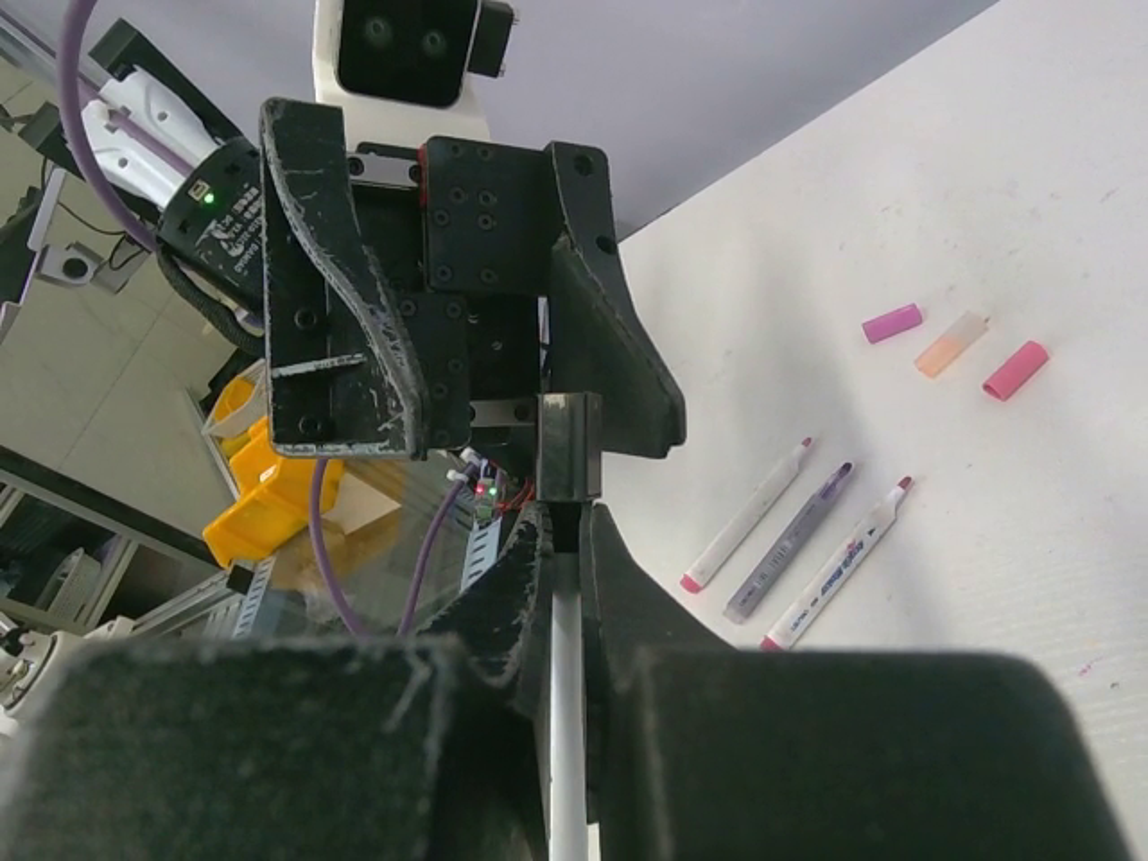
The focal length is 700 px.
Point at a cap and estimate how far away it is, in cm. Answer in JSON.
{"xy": [1030, 357], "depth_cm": 33.8}
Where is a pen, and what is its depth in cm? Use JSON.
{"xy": [743, 601], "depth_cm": 36.3}
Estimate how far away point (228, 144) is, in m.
0.27
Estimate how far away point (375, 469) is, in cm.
76.7
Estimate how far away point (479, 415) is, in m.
0.23
